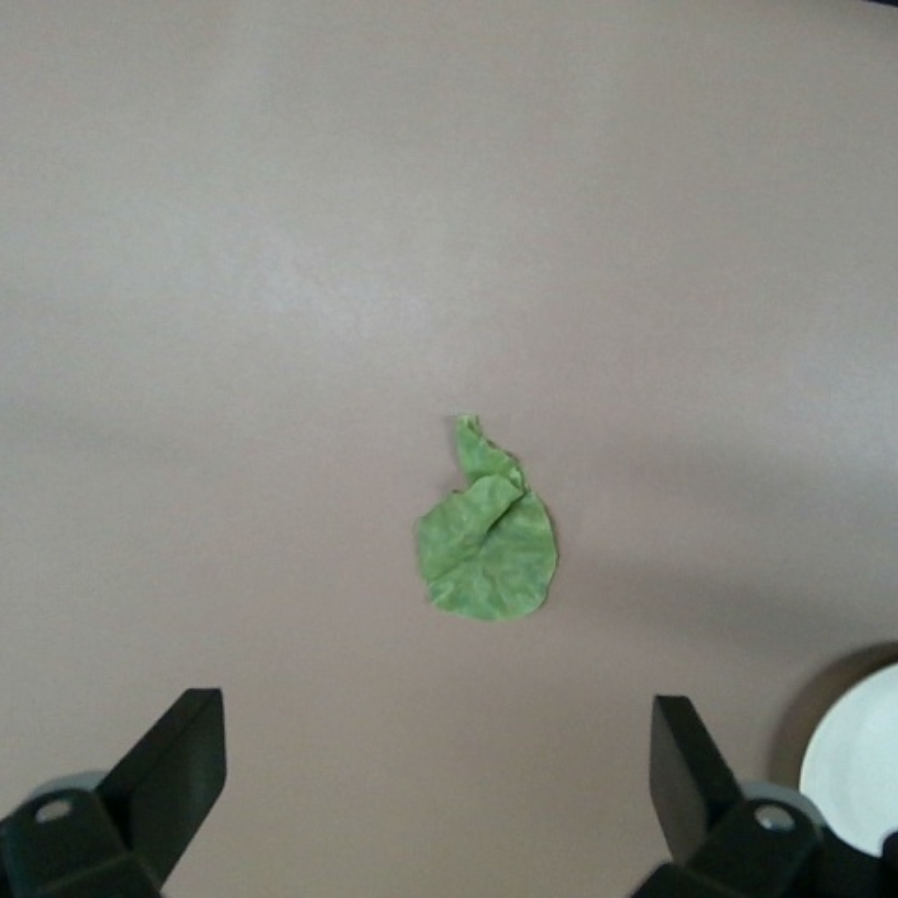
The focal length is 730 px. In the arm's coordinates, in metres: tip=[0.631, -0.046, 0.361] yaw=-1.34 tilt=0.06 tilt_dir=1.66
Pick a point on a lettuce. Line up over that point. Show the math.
Lettuce: at (487, 535)
Spot straight below the gripper: (501, 506)
Offset right in the image ≈ -0.012 m
Offset up in the image ≈ -0.023 m
Image right, in the arm's axes = (cos(yaw), sin(yaw)) = (cos(-1.34), sin(-1.34)) = (0.229, -0.973)
Image up, in the arm's axes = (-sin(yaw), cos(yaw)) = (0.973, 0.229)
Move = offset right · image right + offset up · image up = -0.012 · (0.229, -0.973) + (-0.023) · (0.973, 0.229) = (-0.025, 0.006) m
Target = tip + move = (0.631, -0.046) + (-0.025, 0.006) = (0.606, -0.040) m
Distance to move = √((-0.025)² + 0.006²) = 0.026 m
Already lined up (within 0.02 m)? 0.026 ≥ 0.02, so no
